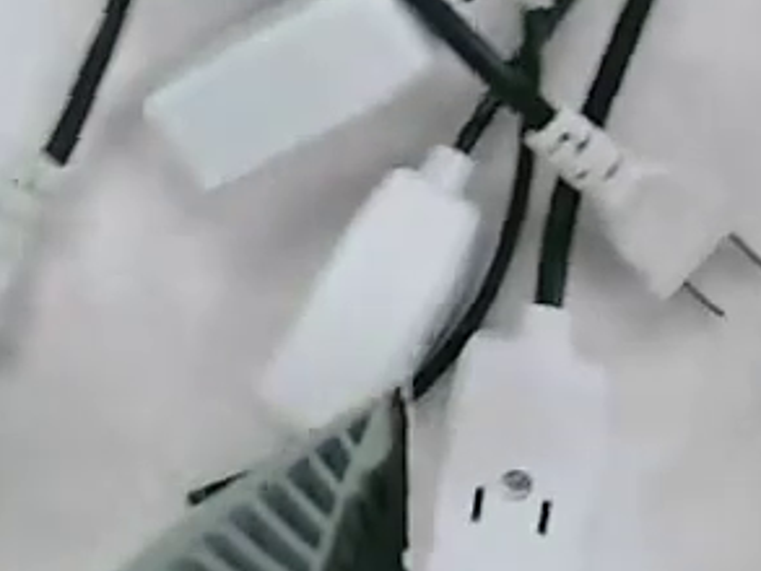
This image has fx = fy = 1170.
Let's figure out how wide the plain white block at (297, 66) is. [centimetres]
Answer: 2.1 centimetres
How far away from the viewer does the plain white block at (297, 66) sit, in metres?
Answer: 0.180 metres
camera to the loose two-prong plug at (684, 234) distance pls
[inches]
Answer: 7.7 inches
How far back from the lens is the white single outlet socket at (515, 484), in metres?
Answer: 0.199 metres
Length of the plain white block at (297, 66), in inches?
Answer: 1.7 inches
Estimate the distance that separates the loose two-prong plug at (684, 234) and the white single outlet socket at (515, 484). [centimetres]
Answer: 5.1 centimetres
